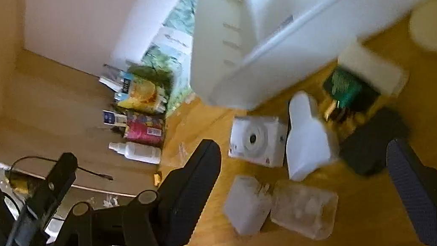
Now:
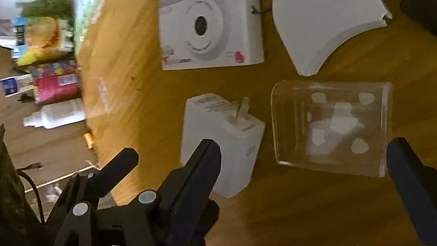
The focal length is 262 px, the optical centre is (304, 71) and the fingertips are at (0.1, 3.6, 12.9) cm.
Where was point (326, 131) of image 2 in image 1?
[302, 211]
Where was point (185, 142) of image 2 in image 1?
[228, 199]
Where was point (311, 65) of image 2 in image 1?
[298, 176]
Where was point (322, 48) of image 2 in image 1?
[303, 169]
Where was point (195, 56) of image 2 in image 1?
[246, 153]
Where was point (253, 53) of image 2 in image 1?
[275, 161]
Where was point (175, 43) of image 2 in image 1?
[238, 143]
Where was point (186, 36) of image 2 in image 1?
[244, 141]
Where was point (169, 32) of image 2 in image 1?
[236, 136]
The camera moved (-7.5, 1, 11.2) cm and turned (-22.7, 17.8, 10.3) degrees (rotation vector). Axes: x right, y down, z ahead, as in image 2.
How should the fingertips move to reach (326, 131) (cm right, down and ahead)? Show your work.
Match in image 1: (302, 211)
Lens distortion: noticeable, but triangulation still works here
Corrected for the turn = (302, 211) rotated by (22.7, -17.8, -10.3) degrees = (237, 104)
Shift in x = 237 - 326 = -89 px
Pixels from centre = 237 - 304 = -67 px
Depth = (focal length * move right - pixels from centre * move ahead) / shift = (262 * (-7.5) - (-67) * 11.2) / (-89) = (-1965 - (-750.4)) / (-89) = -1214.6 / (-89) = 13.6 cm
Right of the camera = (x - centre x) * depth / focal length = (326 - 304) * 13.6 / 262 = 1.1 cm
Down from the camera = (y - centre y) * depth / focal length = (131 - 71) * 13.6 / 262 = 3.1 cm
From the fingertips = (right, down, depth) - fingertips = (1.1, 3.1, 13.6) - (0.1, 3.6, 12.9) = (1.0, -0.5, 0.7) cm
Between the fingers? maybe
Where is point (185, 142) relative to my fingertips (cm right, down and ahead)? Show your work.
Match in image 1: (228, 199)
Lens distortion: too large to triangulate
Depth ≈ 16.2 cm
Right of the camera ≈ -8.2 cm
Down from the camera ≈ 4.8 cm
From the fingertips = (right, down, depth) - fingertips = (-8.2, 4.8, 16.2) - (0.1, 3.6, 12.9) = (-8.3, 1.2, 3.3) cm
Between the fingers? no
